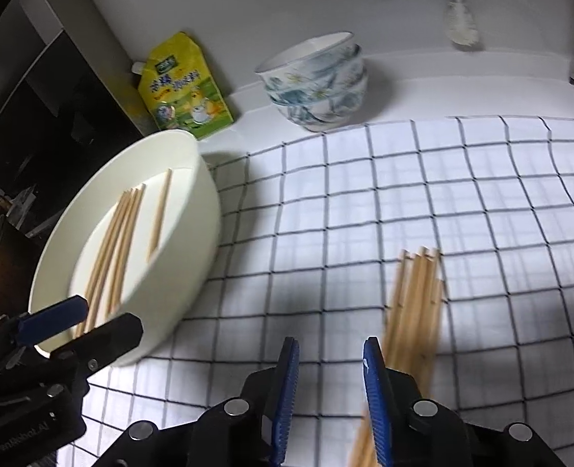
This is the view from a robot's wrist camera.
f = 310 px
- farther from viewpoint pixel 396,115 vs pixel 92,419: pixel 396,115
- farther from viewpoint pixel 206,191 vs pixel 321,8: pixel 321,8
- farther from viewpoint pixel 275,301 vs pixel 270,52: pixel 270,52
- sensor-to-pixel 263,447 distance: 6 cm
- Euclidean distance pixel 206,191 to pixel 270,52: 26 cm
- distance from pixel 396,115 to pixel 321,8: 18 cm
